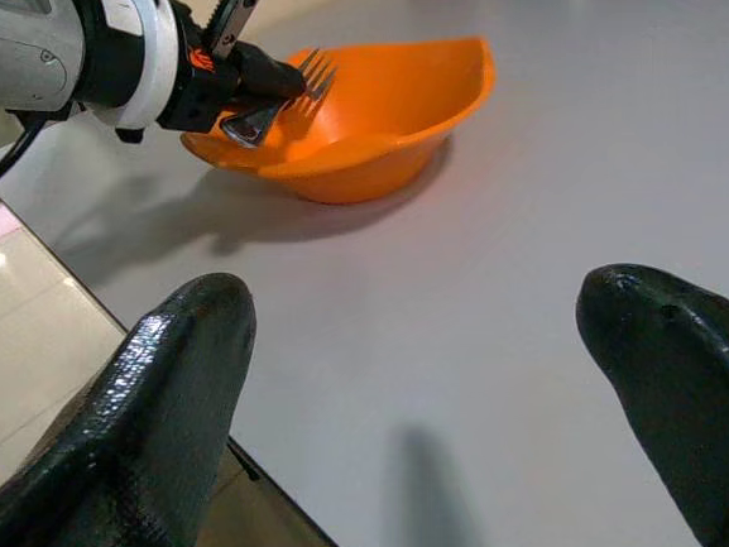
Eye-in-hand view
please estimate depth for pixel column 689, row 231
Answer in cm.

22.6 cm

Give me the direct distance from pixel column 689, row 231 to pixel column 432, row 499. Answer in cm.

16.7 cm

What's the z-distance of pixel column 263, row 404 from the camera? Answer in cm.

20.7 cm

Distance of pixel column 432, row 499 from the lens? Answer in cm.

16.2 cm

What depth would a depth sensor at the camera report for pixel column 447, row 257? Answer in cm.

25.2 cm

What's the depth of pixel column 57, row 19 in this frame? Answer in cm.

20.2 cm

